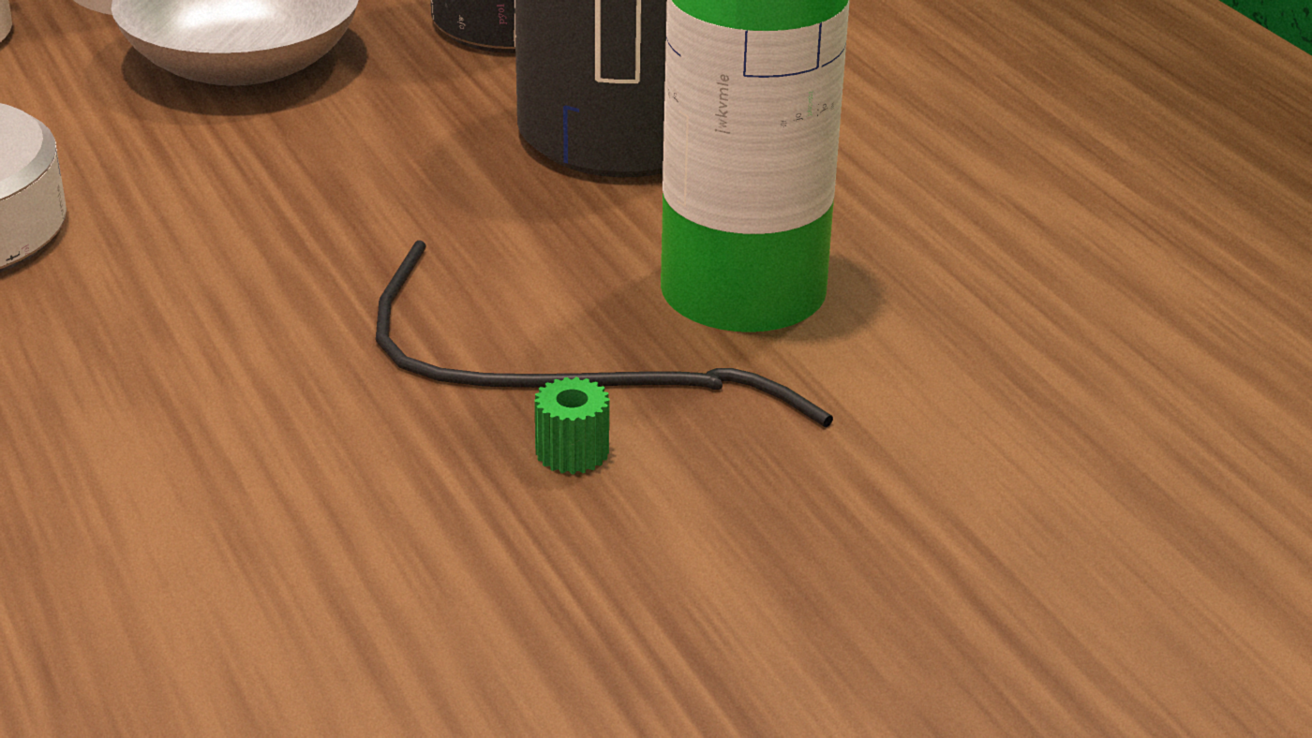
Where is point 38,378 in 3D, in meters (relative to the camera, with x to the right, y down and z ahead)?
(-0.206, 0.003, 0.697)

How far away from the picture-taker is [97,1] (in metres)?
0.928

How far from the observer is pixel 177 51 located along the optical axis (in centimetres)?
83.9

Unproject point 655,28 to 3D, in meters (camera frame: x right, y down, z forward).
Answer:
(0.000, -0.127, 0.776)

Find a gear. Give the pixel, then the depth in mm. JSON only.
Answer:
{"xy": [572, 425], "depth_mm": 649}

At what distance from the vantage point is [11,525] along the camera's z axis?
63.4 centimetres

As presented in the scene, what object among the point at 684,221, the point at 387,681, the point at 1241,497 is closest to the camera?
the point at 387,681

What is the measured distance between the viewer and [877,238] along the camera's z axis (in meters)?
0.782

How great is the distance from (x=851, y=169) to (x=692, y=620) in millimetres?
277

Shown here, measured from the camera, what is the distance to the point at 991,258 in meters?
0.772

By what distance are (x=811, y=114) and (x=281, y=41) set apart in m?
0.307

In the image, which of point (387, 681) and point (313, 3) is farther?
point (313, 3)

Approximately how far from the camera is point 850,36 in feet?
3.036

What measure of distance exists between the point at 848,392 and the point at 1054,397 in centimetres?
6.9

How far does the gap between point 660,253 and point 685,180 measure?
0.069 m

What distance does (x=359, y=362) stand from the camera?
70.9 centimetres

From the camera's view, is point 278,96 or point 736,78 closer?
point 736,78

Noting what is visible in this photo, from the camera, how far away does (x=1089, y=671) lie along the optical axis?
0.589 meters
